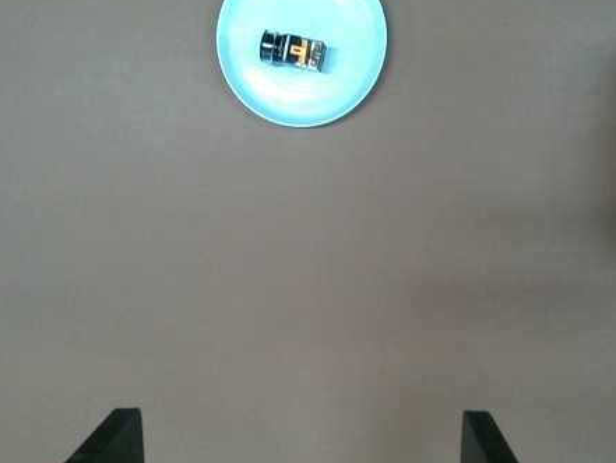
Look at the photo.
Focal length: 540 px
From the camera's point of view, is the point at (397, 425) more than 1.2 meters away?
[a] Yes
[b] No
[b] No

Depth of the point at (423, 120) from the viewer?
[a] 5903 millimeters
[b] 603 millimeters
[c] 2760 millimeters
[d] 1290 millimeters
[b] 603 millimeters

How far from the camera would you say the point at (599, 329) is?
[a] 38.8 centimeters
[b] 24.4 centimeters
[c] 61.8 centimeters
[c] 61.8 centimeters

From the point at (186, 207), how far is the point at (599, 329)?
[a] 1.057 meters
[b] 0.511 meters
[b] 0.511 meters

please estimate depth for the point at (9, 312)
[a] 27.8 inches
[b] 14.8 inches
[a] 27.8 inches

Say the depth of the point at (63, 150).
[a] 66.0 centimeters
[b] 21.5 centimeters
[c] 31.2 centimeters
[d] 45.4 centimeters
[a] 66.0 centimeters

